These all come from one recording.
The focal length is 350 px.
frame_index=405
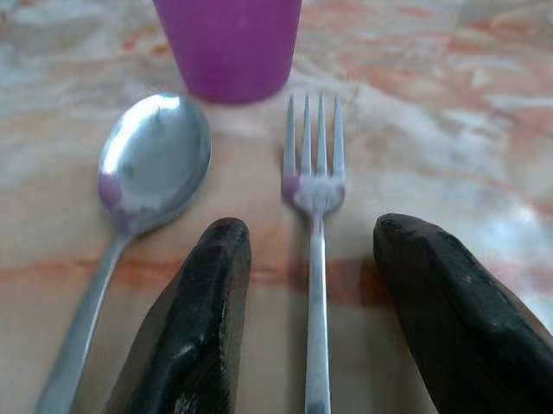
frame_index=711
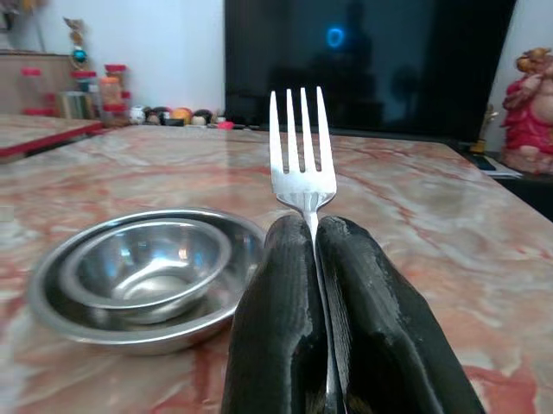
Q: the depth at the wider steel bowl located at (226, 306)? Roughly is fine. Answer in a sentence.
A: The wider steel bowl located at (226, 306) sits 212 mm from the camera.
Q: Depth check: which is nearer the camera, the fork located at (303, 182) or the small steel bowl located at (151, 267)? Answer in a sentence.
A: Out of the fork located at (303, 182) and the small steel bowl located at (151, 267), closest to the camera is the fork.
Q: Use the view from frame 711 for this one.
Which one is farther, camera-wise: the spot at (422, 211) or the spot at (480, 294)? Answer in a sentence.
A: Of the spot at (422, 211) and the spot at (480, 294), the more distant from the viewpoint is the spot at (422, 211).
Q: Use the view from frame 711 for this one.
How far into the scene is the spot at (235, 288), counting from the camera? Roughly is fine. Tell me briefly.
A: The depth at the spot at (235, 288) is 245 mm.
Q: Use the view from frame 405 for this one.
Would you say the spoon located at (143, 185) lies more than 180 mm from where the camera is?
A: No.
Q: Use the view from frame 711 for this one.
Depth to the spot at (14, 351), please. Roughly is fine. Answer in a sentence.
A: In camera coordinates, the spot at (14, 351) has a depth of 235 mm.
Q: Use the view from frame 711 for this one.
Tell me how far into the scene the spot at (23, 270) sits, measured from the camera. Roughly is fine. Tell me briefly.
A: The depth at the spot at (23, 270) is 320 mm.
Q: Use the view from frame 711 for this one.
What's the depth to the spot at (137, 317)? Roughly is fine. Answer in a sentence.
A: From the lens, the spot at (137, 317) is about 220 mm away.
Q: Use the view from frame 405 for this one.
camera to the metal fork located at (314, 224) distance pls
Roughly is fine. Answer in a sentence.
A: Seen from the camera, the metal fork located at (314, 224) lies at a depth of 110 mm.
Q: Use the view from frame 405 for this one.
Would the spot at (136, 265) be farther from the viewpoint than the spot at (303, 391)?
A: Yes.
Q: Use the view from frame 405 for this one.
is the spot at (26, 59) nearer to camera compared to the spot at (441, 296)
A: No.
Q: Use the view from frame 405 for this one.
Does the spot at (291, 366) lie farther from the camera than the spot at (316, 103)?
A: No.
